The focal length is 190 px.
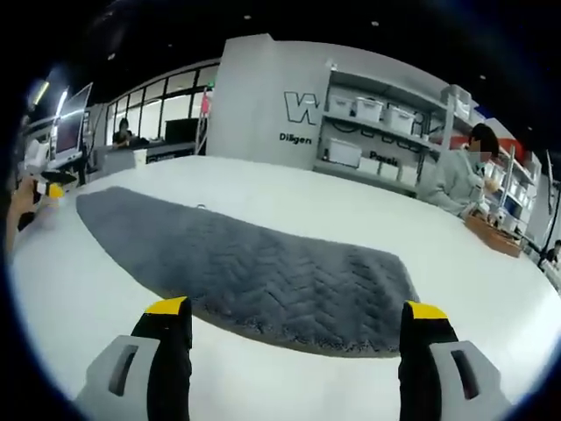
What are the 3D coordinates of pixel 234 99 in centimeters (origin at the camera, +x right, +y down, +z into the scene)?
(-83.6, -176.6, 224.1)

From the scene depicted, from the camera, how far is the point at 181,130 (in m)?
2.792

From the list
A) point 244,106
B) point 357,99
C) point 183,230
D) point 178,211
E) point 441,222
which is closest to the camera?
point 183,230

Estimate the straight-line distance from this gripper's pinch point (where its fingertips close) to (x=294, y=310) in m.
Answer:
0.038

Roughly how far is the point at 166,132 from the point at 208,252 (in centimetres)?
405.3

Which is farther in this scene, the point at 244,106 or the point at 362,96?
the point at 244,106

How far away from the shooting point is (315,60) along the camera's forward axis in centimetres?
191.1

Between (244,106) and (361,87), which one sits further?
(244,106)

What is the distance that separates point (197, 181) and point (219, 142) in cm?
238.8

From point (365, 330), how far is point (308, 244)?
14.8 cm

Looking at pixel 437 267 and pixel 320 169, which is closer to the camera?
pixel 437 267

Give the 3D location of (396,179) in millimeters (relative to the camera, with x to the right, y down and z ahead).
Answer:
(1340, -503, 2048)

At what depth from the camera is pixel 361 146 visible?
90.61 inches

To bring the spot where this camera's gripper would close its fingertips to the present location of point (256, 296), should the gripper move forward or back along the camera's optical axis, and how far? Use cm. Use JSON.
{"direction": "forward", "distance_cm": 3.4}

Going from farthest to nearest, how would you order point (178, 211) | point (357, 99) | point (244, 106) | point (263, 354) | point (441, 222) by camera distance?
point (244, 106)
point (357, 99)
point (441, 222)
point (178, 211)
point (263, 354)

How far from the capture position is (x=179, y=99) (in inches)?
113.22

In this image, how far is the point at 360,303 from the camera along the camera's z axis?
164 millimetres

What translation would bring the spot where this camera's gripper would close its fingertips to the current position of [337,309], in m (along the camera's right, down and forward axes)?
(0.032, 0.030, 0.031)

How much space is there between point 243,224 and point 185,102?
4.214 metres

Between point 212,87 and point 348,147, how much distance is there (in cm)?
289.6

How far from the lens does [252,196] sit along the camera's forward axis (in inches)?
17.55

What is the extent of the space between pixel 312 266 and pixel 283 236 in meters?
0.073

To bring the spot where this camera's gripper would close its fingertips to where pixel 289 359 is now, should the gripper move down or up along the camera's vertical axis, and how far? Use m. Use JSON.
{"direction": "down", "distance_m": 0.053}

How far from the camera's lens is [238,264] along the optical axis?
7.84 inches

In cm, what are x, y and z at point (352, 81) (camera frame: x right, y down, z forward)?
(74.4, -166.1, 169.0)

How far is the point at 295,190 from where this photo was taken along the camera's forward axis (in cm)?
55.3

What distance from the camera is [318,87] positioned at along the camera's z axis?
2087mm
